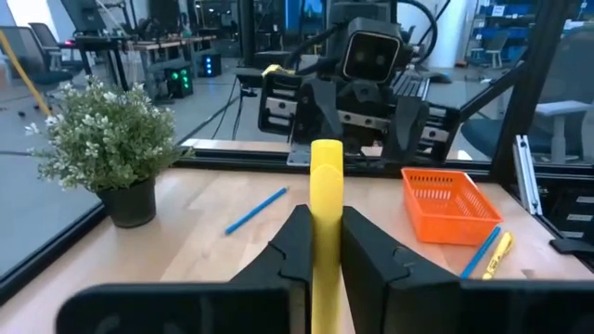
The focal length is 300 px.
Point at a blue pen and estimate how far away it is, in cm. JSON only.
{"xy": [281, 191], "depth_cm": 57.5}
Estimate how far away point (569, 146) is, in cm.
149.9
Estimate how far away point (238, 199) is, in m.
0.555
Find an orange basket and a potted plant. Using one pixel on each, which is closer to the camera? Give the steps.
Orange basket: pixel (446, 191), depth ≈ 55.0 cm
Potted plant: pixel (112, 148), depth ≈ 37.4 cm
Depths: 37.4 < 55.0
Closer to the camera: potted plant
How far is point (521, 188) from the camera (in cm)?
55.1
